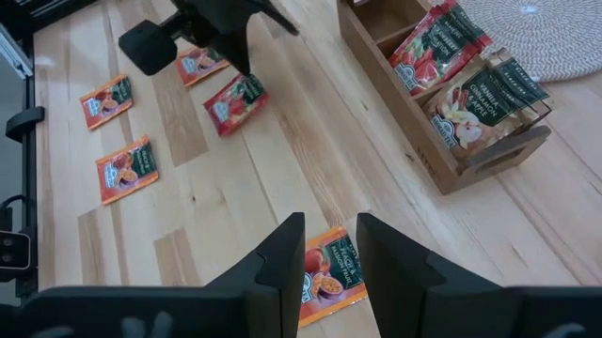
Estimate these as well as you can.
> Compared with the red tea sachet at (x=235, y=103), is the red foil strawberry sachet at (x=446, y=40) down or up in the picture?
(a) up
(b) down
a
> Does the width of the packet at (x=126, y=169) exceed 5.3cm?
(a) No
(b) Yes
b
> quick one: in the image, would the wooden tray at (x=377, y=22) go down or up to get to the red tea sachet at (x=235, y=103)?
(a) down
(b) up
a
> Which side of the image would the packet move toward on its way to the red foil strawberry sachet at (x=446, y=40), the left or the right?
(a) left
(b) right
b
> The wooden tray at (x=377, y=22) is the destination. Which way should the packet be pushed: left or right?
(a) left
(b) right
b
